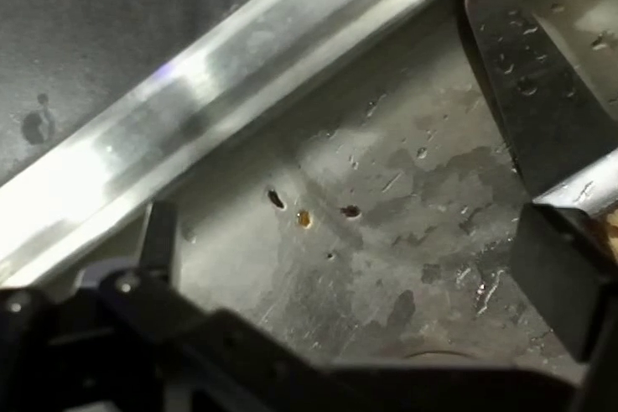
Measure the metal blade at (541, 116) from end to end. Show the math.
True span ≈ 13.6 cm
Opposite edges: (466, 12), (607, 207)
Apparent span = √((607 − 466)² + (207 − 12)²) = 241 px
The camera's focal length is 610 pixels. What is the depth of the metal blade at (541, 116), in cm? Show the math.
Distance from the camera = focal length × true span ÷ apparent span = 610 × 13.6 ÷ 241 = 34.4 cm
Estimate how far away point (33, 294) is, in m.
0.110
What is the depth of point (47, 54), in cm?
21.2
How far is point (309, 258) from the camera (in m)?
0.357
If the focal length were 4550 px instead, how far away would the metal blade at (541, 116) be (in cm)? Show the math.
Distance from the camera = focal length × true span ÷ apparent span = 4550 × 13.6 ÷ 241 = 256.8 cm
